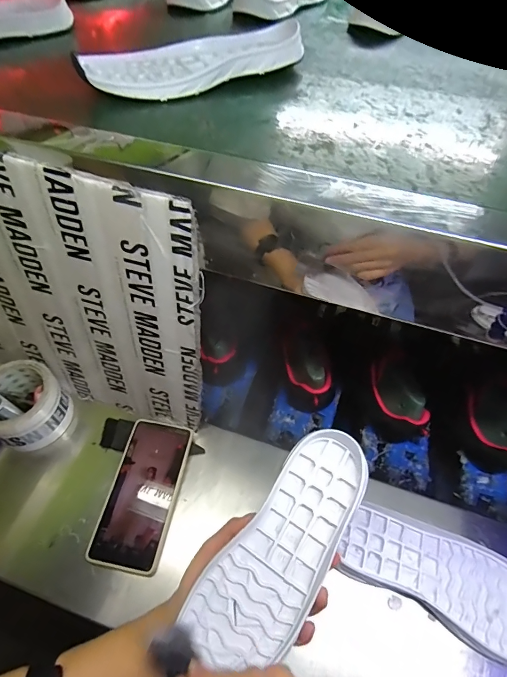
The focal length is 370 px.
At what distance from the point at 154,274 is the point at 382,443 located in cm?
41.8

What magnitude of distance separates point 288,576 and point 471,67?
0.595m

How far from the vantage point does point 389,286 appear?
0.719m

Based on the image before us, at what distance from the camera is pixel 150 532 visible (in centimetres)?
42.0

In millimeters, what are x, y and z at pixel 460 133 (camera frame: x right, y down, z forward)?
(191, -188, 339)

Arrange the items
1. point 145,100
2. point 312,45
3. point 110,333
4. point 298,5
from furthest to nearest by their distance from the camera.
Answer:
1. point 298,5
2. point 312,45
3. point 110,333
4. point 145,100

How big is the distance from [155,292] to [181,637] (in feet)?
0.968

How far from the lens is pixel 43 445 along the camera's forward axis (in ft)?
1.586

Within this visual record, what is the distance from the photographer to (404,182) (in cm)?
28.6

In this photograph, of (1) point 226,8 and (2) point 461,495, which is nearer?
(2) point 461,495

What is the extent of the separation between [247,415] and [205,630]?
289 mm

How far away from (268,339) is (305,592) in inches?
14.94

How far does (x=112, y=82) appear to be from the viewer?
14.30 inches

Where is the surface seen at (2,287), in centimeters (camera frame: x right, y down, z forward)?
(-28.4, -5.7, 41.6)

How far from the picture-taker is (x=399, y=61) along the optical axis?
0.445m

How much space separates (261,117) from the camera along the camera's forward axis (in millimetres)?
349

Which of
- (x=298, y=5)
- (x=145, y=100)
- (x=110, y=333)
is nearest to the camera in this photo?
(x=145, y=100)

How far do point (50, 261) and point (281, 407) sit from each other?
37.3 centimetres

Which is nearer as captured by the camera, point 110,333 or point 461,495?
point 110,333

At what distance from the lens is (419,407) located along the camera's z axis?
0.483 metres

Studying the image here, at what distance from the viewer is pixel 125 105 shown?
358 mm

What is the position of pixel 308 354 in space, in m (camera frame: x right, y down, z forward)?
(0.078, 0.023, 0.527)

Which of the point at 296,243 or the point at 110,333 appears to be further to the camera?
the point at 296,243
